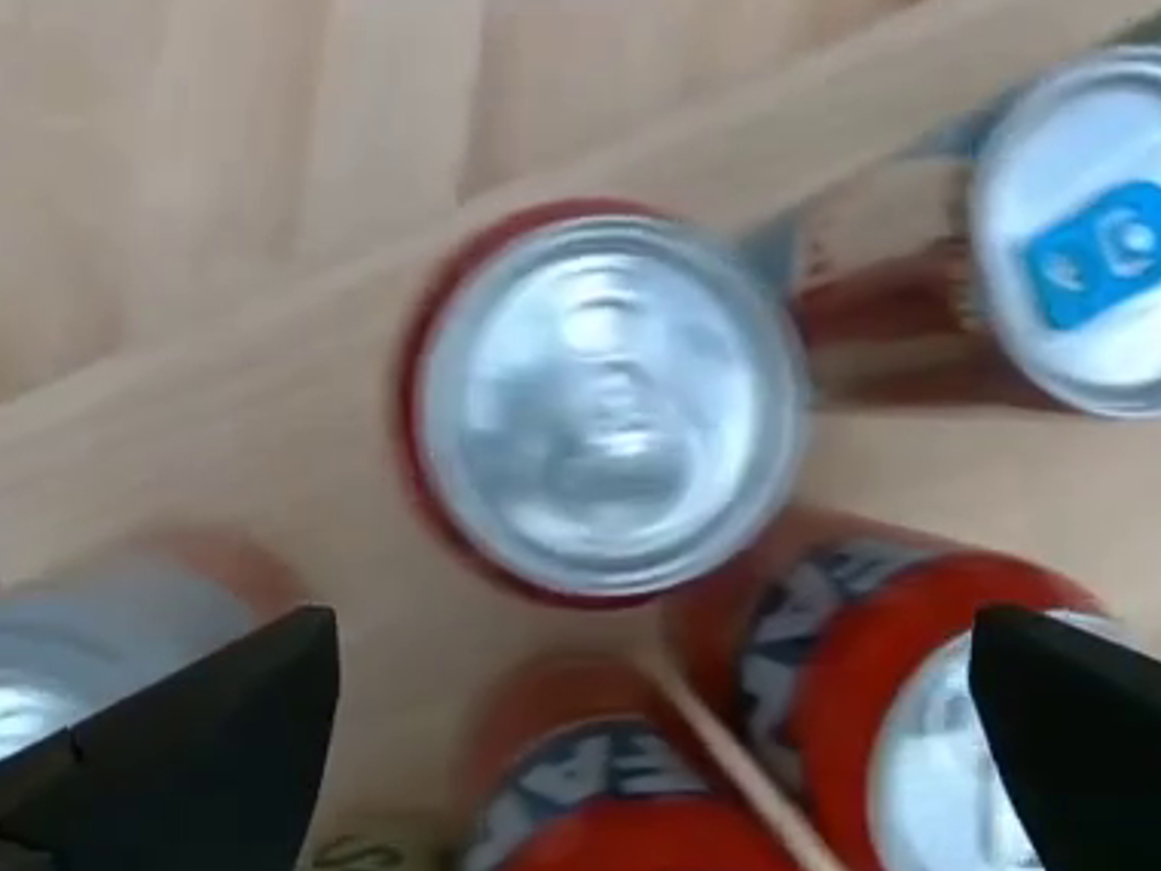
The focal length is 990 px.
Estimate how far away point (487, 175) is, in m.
0.293
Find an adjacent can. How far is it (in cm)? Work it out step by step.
Location: (603, 398)
Edges: (398, 404), (805, 404)
Size in the image = 805 − 398 = 407 px
Physical size ≈ 5.8 cm
Distance = focal length × physical size ÷ size in the image = 990 × 5.8 ÷ 407 = 14.1 cm
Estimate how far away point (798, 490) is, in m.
0.274
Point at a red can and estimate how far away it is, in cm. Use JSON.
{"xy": [820, 634], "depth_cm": 17.3}
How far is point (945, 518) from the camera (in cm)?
28.1
